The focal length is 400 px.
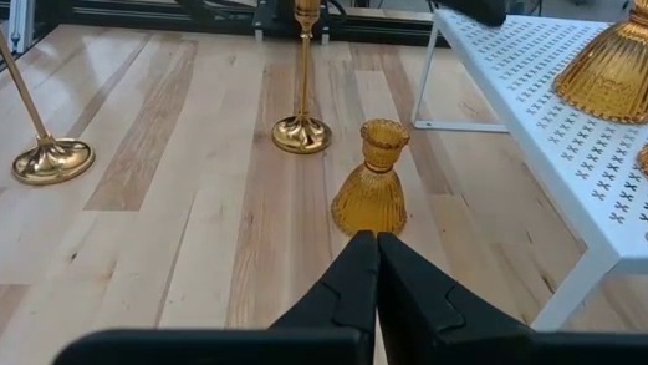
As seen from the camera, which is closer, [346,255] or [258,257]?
[346,255]

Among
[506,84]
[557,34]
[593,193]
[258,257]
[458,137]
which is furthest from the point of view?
[458,137]

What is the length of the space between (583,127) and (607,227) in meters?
0.09

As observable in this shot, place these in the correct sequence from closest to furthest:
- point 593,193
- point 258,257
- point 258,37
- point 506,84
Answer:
1. point 593,193
2. point 506,84
3. point 258,257
4. point 258,37

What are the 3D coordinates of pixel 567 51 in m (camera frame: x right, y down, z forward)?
(0.212, -0.114, 0.344)

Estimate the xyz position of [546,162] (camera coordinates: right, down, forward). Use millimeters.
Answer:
(123, -11, 220)

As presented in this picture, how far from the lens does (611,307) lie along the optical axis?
0.31m

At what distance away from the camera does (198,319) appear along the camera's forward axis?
0.912 feet

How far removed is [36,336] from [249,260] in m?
0.14

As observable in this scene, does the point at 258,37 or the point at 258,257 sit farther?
the point at 258,37

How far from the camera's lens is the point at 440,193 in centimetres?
39.3

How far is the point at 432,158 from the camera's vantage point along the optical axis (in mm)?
435

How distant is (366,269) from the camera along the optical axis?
79 millimetres

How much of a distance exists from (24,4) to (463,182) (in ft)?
1.96

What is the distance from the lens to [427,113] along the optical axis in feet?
1.65

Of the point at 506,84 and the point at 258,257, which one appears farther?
the point at 258,257

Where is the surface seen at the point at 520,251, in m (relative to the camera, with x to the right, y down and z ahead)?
(0.171, 0.059, 0.346)

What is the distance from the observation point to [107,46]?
0.57 m

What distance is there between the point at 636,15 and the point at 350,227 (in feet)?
0.80

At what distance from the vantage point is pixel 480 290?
1.022 feet

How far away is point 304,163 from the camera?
0.41m

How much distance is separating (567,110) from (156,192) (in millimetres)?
331

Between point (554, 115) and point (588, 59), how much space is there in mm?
49
